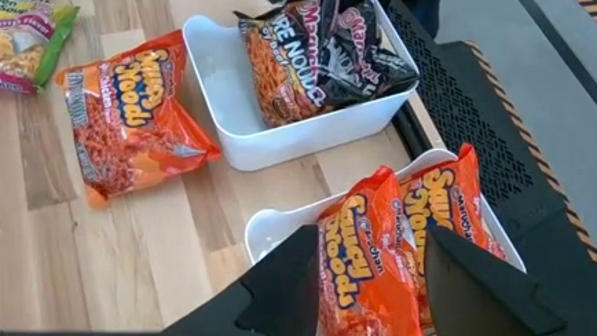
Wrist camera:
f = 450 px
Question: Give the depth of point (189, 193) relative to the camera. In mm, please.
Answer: Approx. 428 mm.

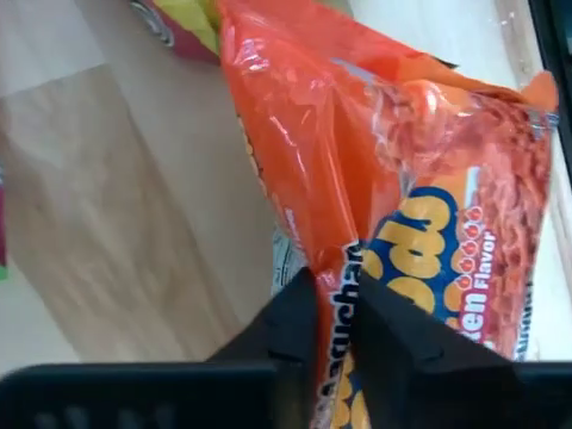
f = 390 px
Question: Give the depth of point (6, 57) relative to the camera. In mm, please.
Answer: Approx. 104 mm.

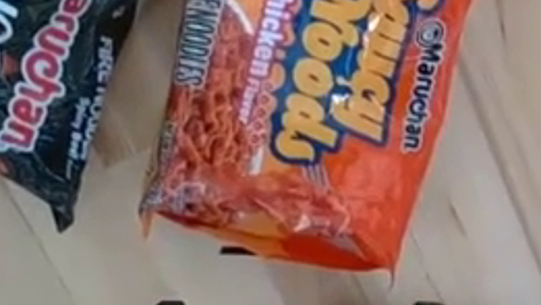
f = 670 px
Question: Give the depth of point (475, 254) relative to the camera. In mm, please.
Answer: Approx. 304 mm.

